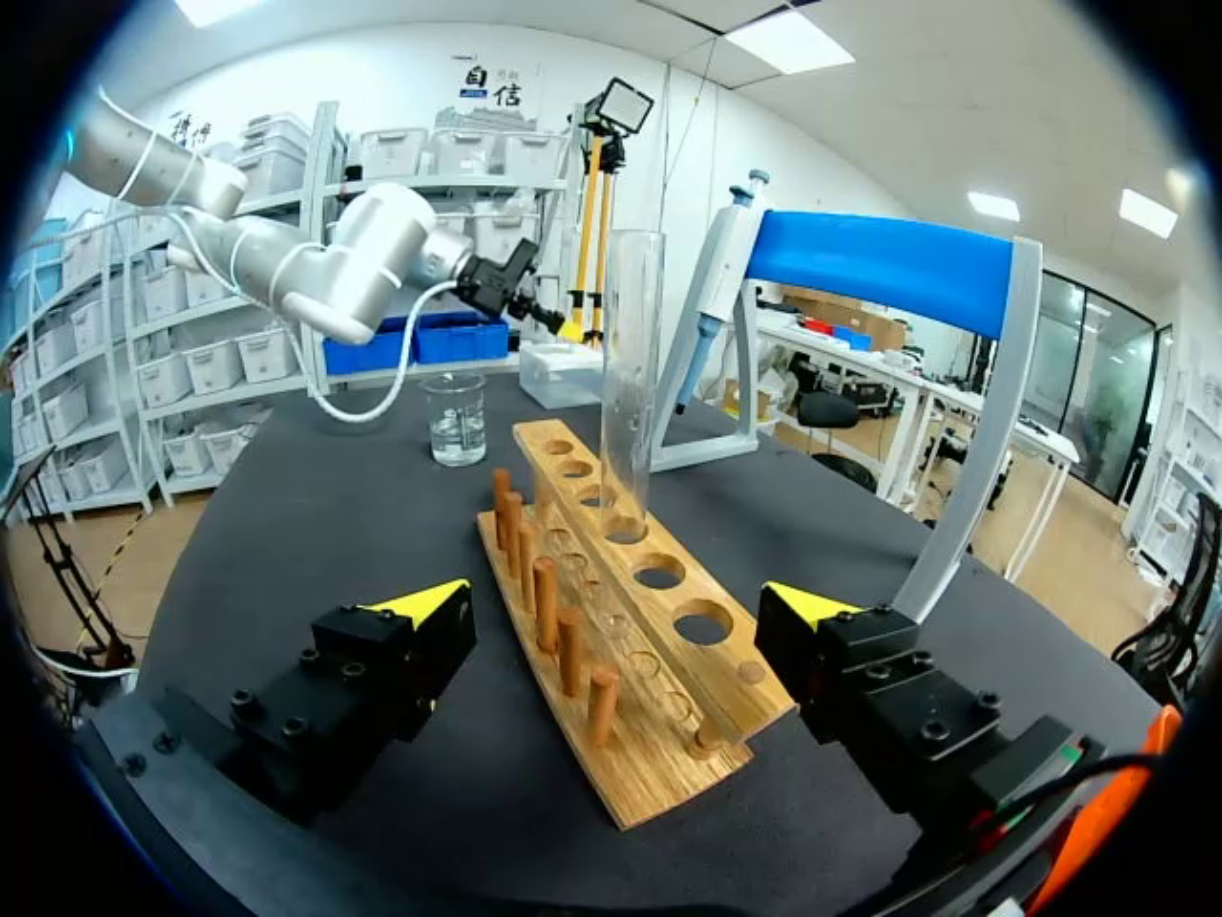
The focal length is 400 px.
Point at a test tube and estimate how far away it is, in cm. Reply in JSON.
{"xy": [638, 253], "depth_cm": 13.0}
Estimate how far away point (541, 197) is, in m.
1.817
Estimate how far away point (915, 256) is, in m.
0.185
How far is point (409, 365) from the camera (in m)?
1.536
